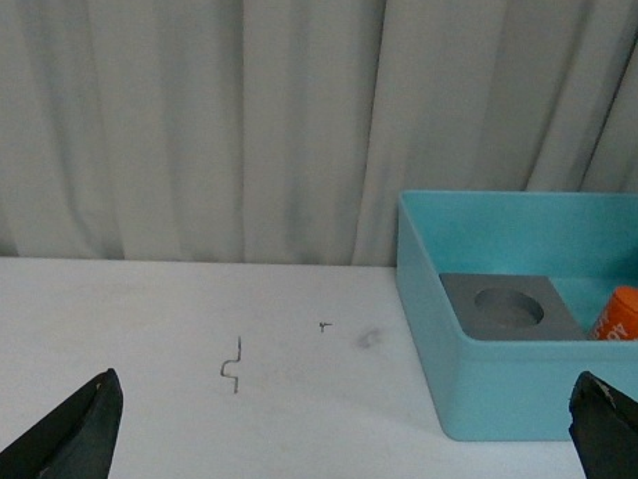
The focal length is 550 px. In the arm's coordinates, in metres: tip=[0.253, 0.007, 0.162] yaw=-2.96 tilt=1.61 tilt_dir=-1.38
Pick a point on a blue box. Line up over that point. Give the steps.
Blue box: pixel (498, 391)
Where the gripper would land: below the image
Offset right in the image: about 0.145 m
Offset up in the image: about 0.215 m
Image right, in the arm's axes = (cos(yaw), sin(yaw)) = (cos(-2.96), sin(-2.96)) = (-0.984, -0.181)
Image up, in the arm's axes = (-sin(yaw), cos(yaw)) = (0.181, -0.984)
Move = offset right * image right + offset up * image up = 0.145 * (-0.984, -0.181) + 0.215 * (0.181, -0.984) = (-0.104, -0.238) m
Goal = tip + move = (0.253, 0.007) + (-0.104, -0.238) = (0.149, -0.231) m
Distance to move = sqrt((-0.104)^2 + (-0.238)^2) = 0.260 m
Lined up to begin with (within 0.02 m)? 0.260 >= 0.02, so no
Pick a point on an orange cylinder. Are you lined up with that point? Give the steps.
Orange cylinder: pixel (634, 314)
Where the gripper would land: below the image
Offset right in the image: about 0.260 m
Offset up in the image: about 0.268 m
Image right, in the arm's axes = (cos(yaw), sin(yaw)) = (cos(-2.96), sin(-2.96)) = (-0.984, -0.181)
Image up, in the arm's axes = (-sin(yaw), cos(yaw)) = (0.181, -0.984)
Move = offset right * image right + offset up * image up = 0.260 * (-0.984, -0.181) + 0.268 * (0.181, -0.984) = (-0.207, -0.311) m
Goal = tip + move = (0.253, 0.007) + (-0.207, -0.311) = (0.046, -0.304) m
Distance to move = sqrt((-0.207)^2 + (-0.311)^2) = 0.374 m
Lined up (within 0.02 m)? 0.374 >= 0.02, so no
